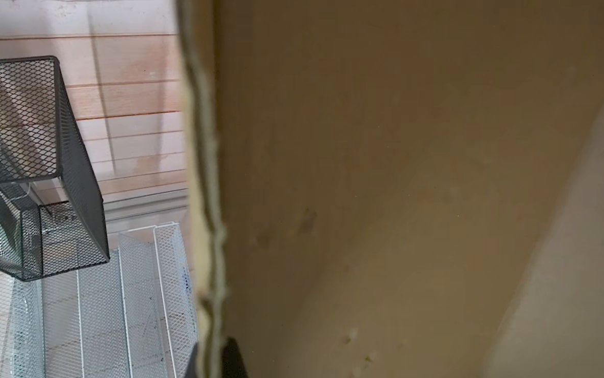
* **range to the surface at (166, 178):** 63 cm.
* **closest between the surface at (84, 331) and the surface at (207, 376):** The surface at (207, 376).
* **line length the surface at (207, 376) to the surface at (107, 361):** 62 cm.
